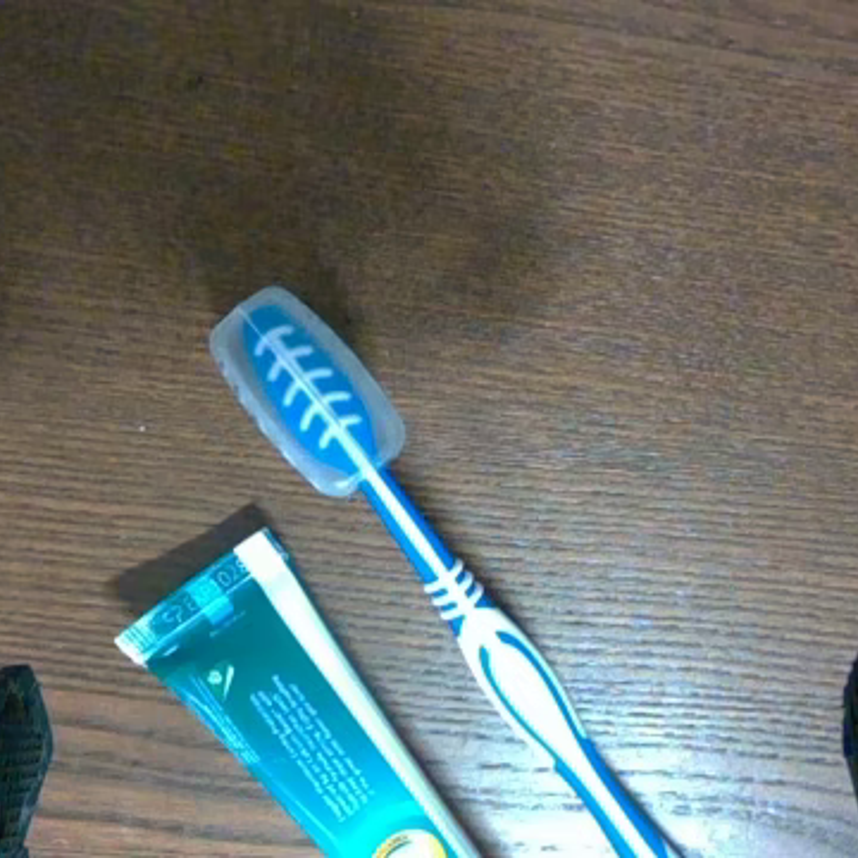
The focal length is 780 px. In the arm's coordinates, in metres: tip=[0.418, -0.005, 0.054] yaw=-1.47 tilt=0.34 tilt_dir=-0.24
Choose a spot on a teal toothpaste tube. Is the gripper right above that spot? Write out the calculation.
Teal toothpaste tube: at (237, 644)
Where the gripper would land: (383, 567)
Error right in the image ≈ -0.027 m
Error up in the image ≈ -0.012 m
Image right, in the arm's axes = (cos(yaw), sin(yaw)) = (cos(-1.47), sin(-1.47)) = (0.101, -0.995)
Image up, in the arm's axes = (-sin(yaw), cos(yaw)) = (0.995, 0.101)
Move = error right × image right + error up × image up = -0.027 × (0.101, -0.995) + (-0.012) × (0.995, 0.101) = (-0.015, 0.026) m
Target = tip + move = (0.418, -0.005) + (-0.015, 0.026) = (0.403, 0.021) m
Length of the move = √((-0.015)² + 0.026²) = 0.030 m
Lined up (within 0.02 m)? 0.030 ≥ 0.02, so no
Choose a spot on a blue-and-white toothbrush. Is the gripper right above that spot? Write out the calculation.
Blue-and-white toothbrush: at (311, 394)
Where the gripper would land: (383, 567)
Error right in the image ≈ -0.012 m
Error up in the image ≈ 0.035 m
Image right, in the arm's axes = (cos(yaw), sin(yaw)) = (cos(-1.47), sin(-1.47)) = (0.101, -0.995)
Image up, in the arm's axes = (-sin(yaw), cos(yaw)) = (0.995, 0.101)
Move = error right × image right + error up × image up = -0.012 × (0.101, -0.995) + 0.035 × (0.995, 0.101) = (0.034, 0.015) m
Target = tip + move = (0.418, -0.005) + (0.034, 0.015) = (0.452, 0.010) m
Length of the move = √(0.034² + 0.015²) = 0.037 m
Lined up (within 0.02 m)? 0.037 ≥ 0.02, so no
